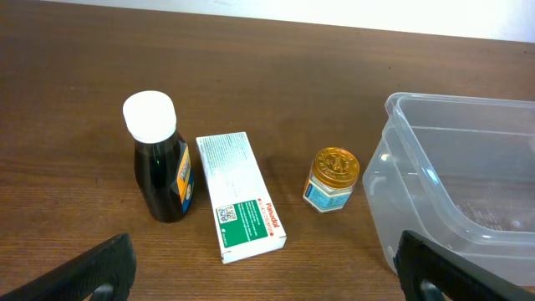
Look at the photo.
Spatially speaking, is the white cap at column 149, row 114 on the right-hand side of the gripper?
nope
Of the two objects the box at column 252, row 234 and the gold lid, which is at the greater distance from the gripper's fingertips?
the gold lid
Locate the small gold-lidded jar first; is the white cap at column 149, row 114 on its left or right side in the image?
left
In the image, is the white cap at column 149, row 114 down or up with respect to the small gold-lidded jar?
up
